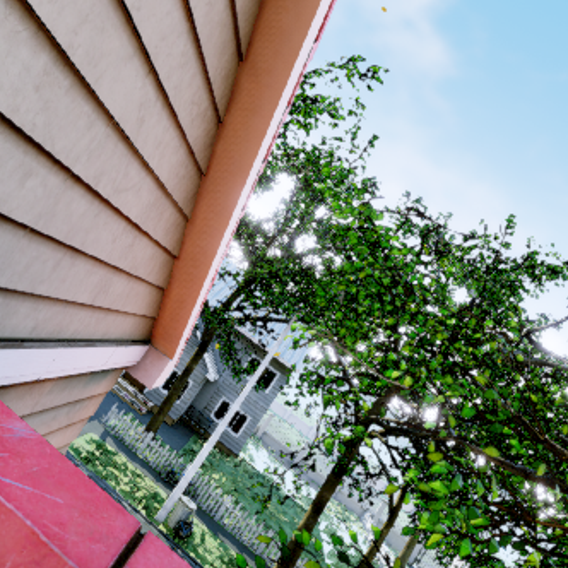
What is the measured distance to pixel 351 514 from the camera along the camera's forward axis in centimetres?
4261

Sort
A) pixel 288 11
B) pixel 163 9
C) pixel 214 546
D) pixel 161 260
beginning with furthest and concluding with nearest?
1. pixel 214 546
2. pixel 161 260
3. pixel 288 11
4. pixel 163 9

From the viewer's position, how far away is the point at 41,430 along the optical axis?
3.65 meters

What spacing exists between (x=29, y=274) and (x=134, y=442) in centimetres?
2282

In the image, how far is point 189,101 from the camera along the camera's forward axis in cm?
242

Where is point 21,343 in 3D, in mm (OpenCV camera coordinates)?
(-1206, 261, 2422)

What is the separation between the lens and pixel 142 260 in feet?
10.8

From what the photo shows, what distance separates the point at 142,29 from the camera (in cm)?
170

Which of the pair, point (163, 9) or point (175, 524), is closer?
point (163, 9)

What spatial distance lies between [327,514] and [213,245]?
37041mm

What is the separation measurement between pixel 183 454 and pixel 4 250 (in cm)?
2638

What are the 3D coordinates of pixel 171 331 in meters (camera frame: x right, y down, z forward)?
(-0.98, 0.37, 4.64)

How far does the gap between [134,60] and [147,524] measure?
19.5 meters

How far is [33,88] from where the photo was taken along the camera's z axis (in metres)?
1.41

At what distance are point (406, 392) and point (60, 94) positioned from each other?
17.3ft

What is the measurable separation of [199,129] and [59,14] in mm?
1463

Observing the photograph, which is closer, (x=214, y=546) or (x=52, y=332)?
(x=52, y=332)

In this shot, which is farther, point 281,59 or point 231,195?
point 231,195

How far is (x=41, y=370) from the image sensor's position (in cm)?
275

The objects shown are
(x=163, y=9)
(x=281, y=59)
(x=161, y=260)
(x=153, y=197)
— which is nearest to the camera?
(x=163, y=9)

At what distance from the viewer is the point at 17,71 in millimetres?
1315

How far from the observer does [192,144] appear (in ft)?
9.18

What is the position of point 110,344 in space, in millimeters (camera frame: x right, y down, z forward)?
(-1206, 396, 3708)
